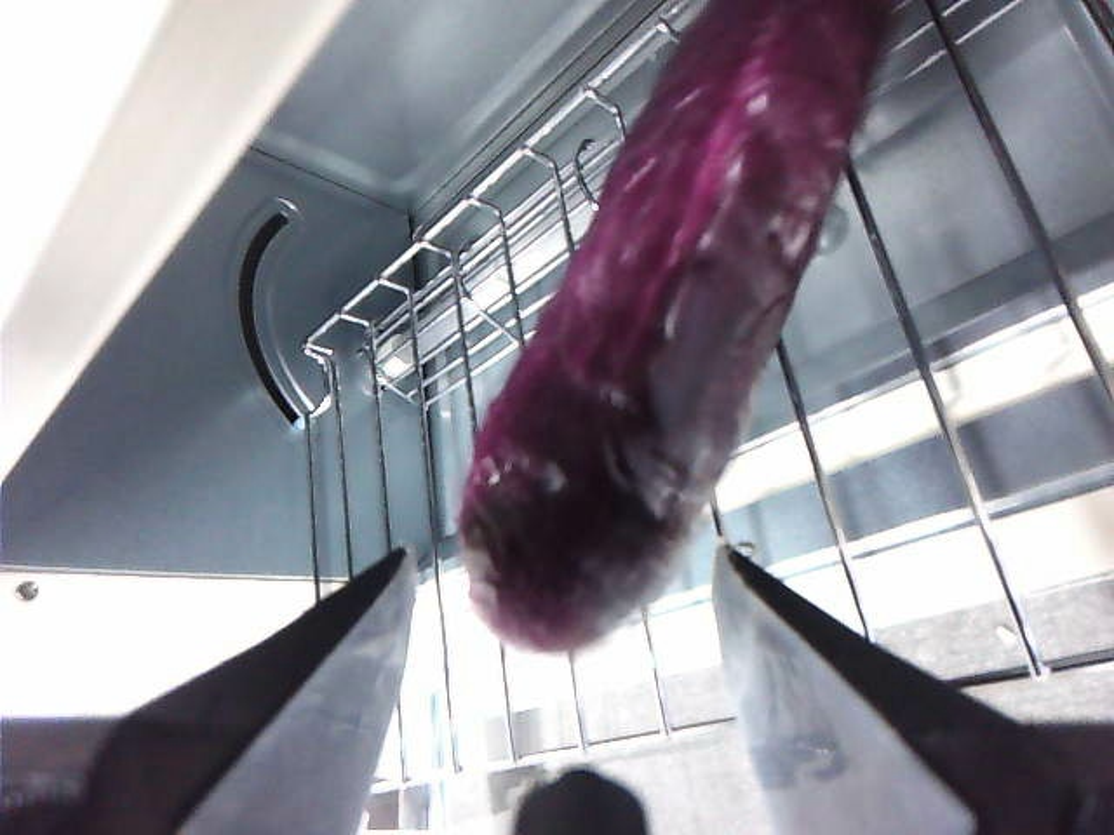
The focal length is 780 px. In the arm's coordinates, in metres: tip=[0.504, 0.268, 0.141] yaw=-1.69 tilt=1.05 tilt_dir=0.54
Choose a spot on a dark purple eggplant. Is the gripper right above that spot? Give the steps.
Dark purple eggplant: pixel (613, 427)
Going straight down, the gripper lands at: (570, 566)
Error right in the picture ~ 0.016 m
Error up in the picture ~ 0.019 m
Picture right, in the arm's axes = (cos(yaw), sin(yaw)) = (cos(-1.69), sin(-1.69)) = (-0.119, -0.993)
Picture up, in the arm's axes = (-sin(yaw), cos(yaw)) = (0.993, -0.119)
Move = error right * picture right + error up * picture up = 0.016 * (-0.119, -0.993) + 0.019 * (0.993, -0.119) = (0.017, -0.018) m
Target = tip + move = (0.504, 0.268) + (0.017, -0.018) = (0.521, 0.250) m
Length of the move = sqrt(0.017**2 + (-0.018)**2) = 0.025 m
Lined up (within 0.02 m)? 0.025 >= 0.02, so no
